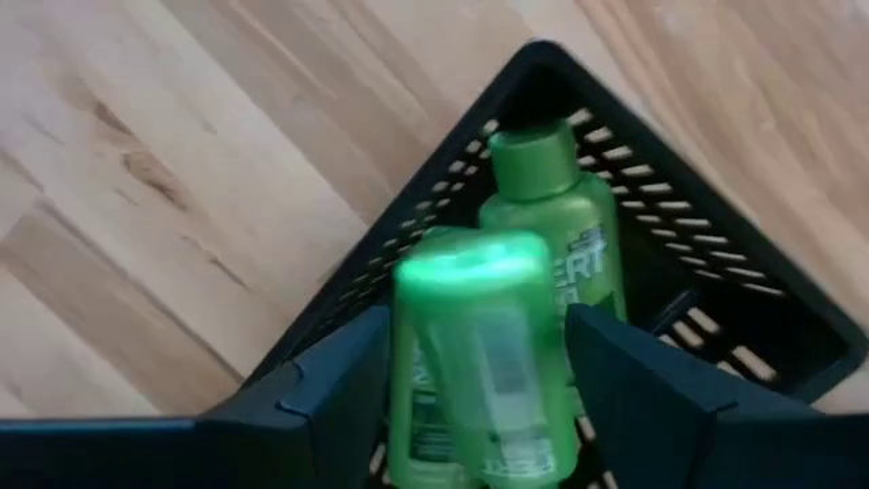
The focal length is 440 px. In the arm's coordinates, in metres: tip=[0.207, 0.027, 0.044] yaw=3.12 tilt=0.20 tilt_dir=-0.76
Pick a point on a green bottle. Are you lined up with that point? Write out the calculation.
Green bottle: pixel (475, 359)
Spot straight below the gripper: (485, 317)
Error right in the picture ≈ -0.002 m
Error up in the picture ≈ -0.010 m
Picture right, in the arm's axes = (cos(yaw), sin(yaw)) = (cos(3.12), sin(3.12)) = (-1.000, 0.022)
Picture up, in the arm's axes = (-sin(yaw), cos(yaw)) = (-0.022, -1.000)
Move = error right × picture right + error up × picture up = -0.002 × (-1.000, 0.022) + (-0.010) × (-0.022, -1.000) = (0.002, 0.010) m
New position = tip + move = (0.207, 0.027) + (0.002, 0.010) = (0.209, 0.037) m
Length of the move = √(0.002² + 0.010²) = 0.010 m
Lined up (within 0.02 m)? 0.010 < 0.02, so yes
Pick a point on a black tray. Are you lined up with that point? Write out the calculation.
Black tray: pixel (761, 306)
Spot straight below the gripper: (485, 317)
Error right in the picture ≈ 0.075 m
Error up in the picture ≈ -0.001 m
Picture right, in the arm's axes = (cos(yaw), sin(yaw)) = (cos(3.12), sin(3.12)) = (-1.000, 0.022)
Picture up, in the arm's axes = (-sin(yaw), cos(yaw)) = (-0.022, -1.000)
Move = error right × picture right + error up × picture up = 0.075 × (-1.000, 0.022) + (-0.001) × (-0.022, -1.000) = (-0.075, 0.003) m
New position = tip + move = (0.207, 0.027) + (-0.075, 0.003) = (0.132, 0.030) m
Length of the move = √((-0.075)² + 0.003²) = 0.075 m
Lined up (within 0.02 m)? 0.075 ≥ 0.02, so no
